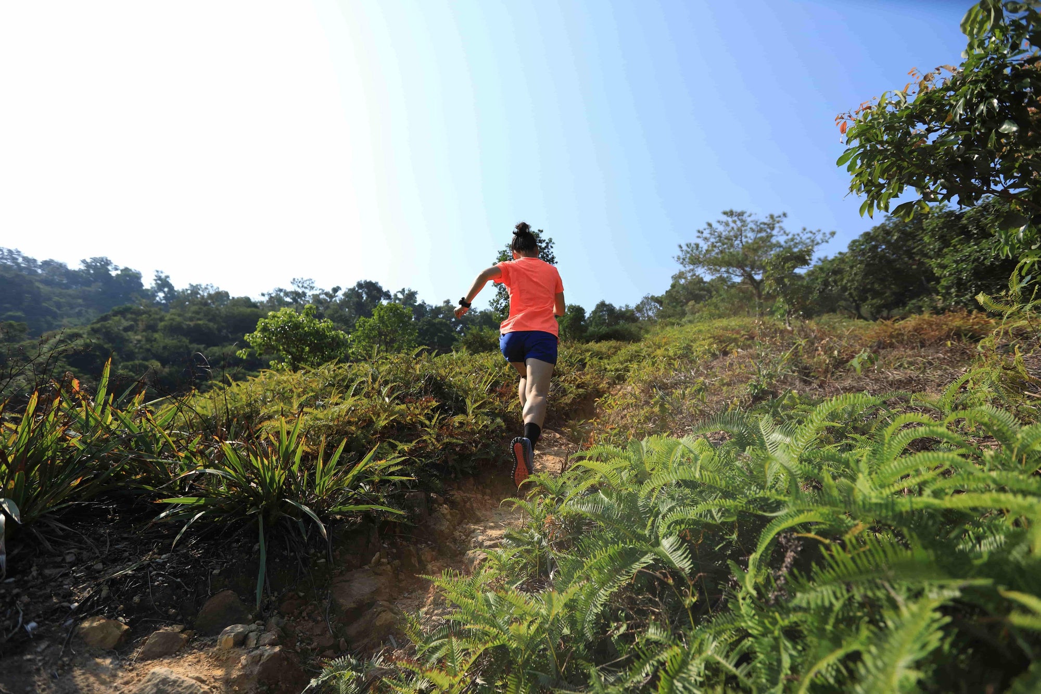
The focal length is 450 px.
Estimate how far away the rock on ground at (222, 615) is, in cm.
191.6
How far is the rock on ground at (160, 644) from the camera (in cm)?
173.6
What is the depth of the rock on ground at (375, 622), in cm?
203.7
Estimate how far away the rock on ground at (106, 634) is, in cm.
171.5
